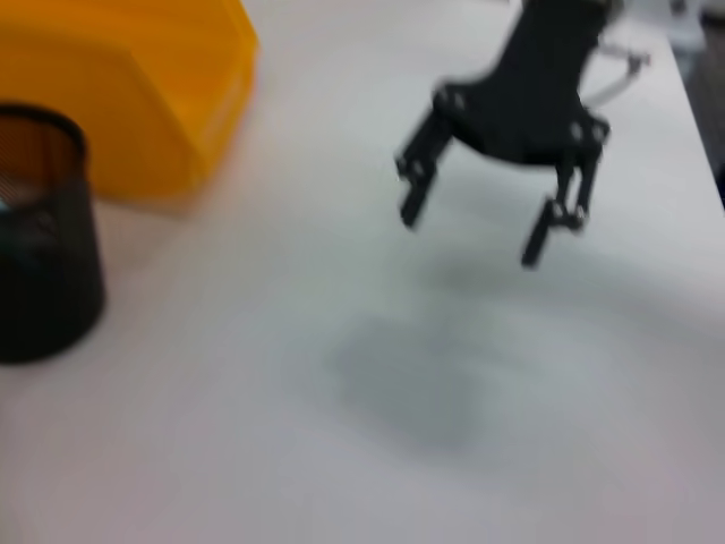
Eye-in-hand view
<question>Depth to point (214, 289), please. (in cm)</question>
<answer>39.1cm</answer>
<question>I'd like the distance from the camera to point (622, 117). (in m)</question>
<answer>0.584m</answer>
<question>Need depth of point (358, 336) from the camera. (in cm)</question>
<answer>38.3cm</answer>
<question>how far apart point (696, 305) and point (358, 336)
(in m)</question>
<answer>0.222m</answer>
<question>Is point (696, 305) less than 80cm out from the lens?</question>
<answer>yes</answer>
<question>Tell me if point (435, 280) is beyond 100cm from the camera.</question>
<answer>no</answer>
